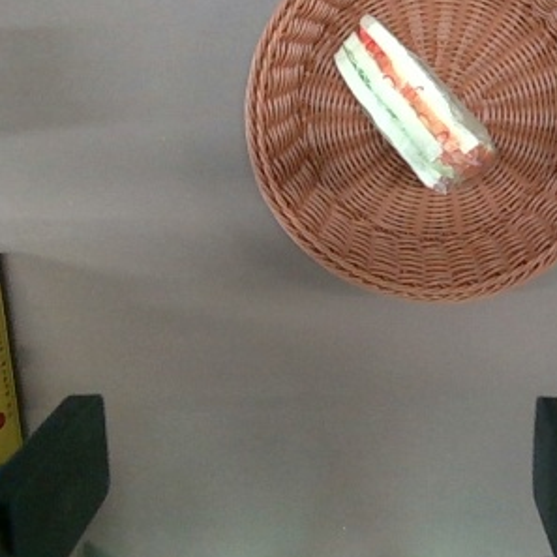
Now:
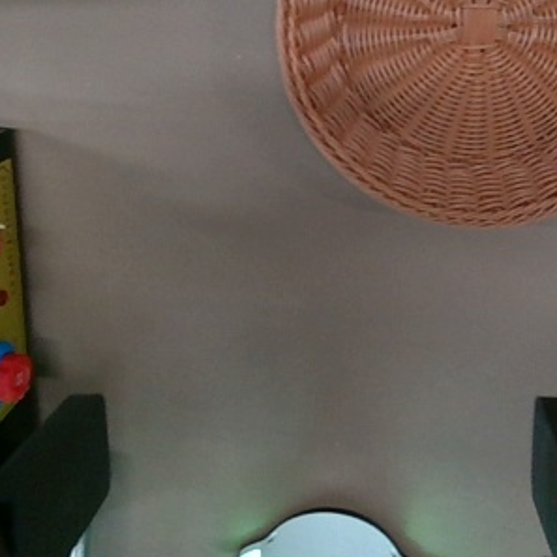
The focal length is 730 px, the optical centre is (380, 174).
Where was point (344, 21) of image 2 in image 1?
[308, 122]
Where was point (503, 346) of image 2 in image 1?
[494, 411]
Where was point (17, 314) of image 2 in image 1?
[15, 435]
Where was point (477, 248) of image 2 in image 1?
[457, 320]
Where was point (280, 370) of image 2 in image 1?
[280, 460]
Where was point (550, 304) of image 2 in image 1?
[533, 366]
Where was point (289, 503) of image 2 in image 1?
out of view
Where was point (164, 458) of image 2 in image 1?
out of view
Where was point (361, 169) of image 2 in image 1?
[338, 259]
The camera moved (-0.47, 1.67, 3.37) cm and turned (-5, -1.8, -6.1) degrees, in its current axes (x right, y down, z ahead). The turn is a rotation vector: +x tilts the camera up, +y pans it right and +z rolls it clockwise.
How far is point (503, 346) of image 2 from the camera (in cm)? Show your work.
Same point in image 1: (494, 411)
Lens distortion: small
Corrected for the turn = (494, 411) rotated by (5, 1.8, 6.1) degrees = (492, 355)
Disparity in x = 492 - 503 = -11 px
Pixels from centre = 492 - 380 = 112 px
Depth = (focal length × move right - pixels from centre × move ahead) / disparity = (730 × (-0.47) - 112 × 3.37) / (-11) = (-343.1 - 377.44) / (-11) = -720.54 / (-11) = 65.5 cm
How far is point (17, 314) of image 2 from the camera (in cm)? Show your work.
Same point in image 1: (15, 435)
Lens distortion: small
Corrected for the turn = (15, 435) rotated by (5, 1.8, 6.1) degrees = (30, 325)
Disparity in x = 30 - 17 = 13 px
Pixels from centre = 30 - 380 = -350 px
Depth = (focal length × move right - pixels from centre × move ahead) / disparity = (730 × (-0.47) - (-350) × 3.37) / 13 = (-343.1 - (-1179.5)) / 13 = 836.4 / 13 = 64.3 cm
